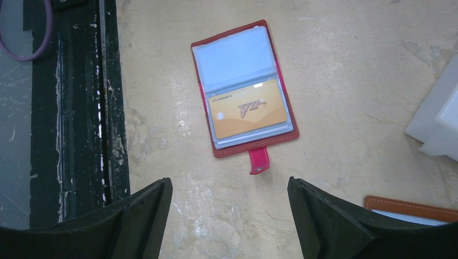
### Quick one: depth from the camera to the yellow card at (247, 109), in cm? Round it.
28 cm

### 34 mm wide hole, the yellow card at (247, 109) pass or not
nope

